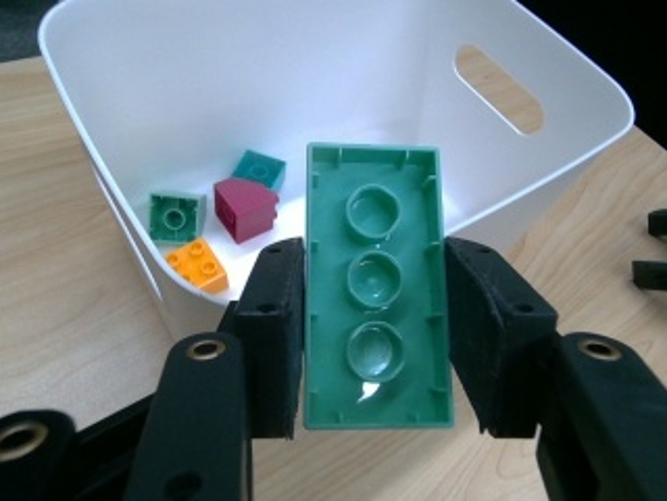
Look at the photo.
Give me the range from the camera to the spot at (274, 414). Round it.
The spot at (274, 414) sits about 8 cm away.
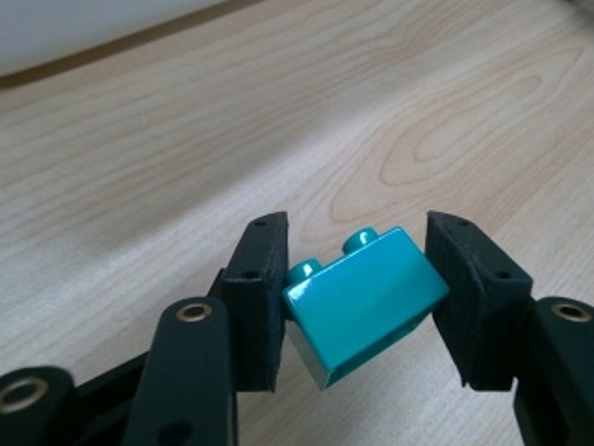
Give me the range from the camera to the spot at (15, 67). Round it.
The spot at (15, 67) sits about 15 cm away.
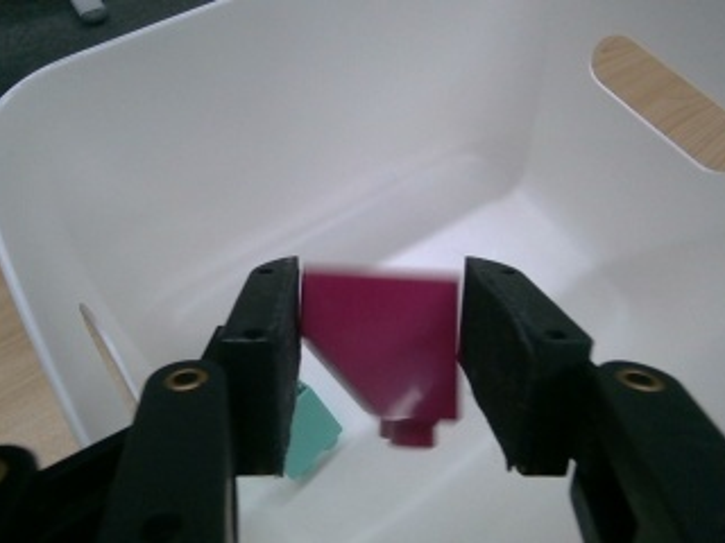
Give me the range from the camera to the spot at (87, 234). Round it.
The spot at (87, 234) sits about 18 cm away.
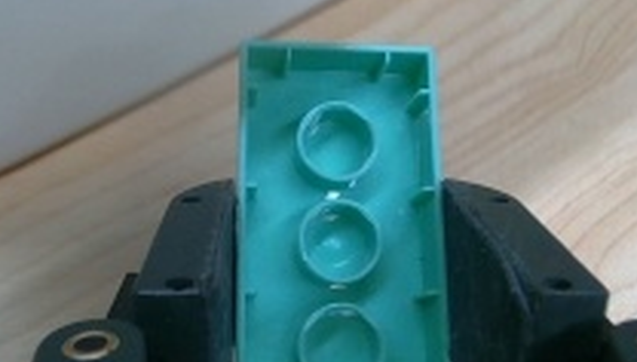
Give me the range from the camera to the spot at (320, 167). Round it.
The spot at (320, 167) sits about 11 cm away.
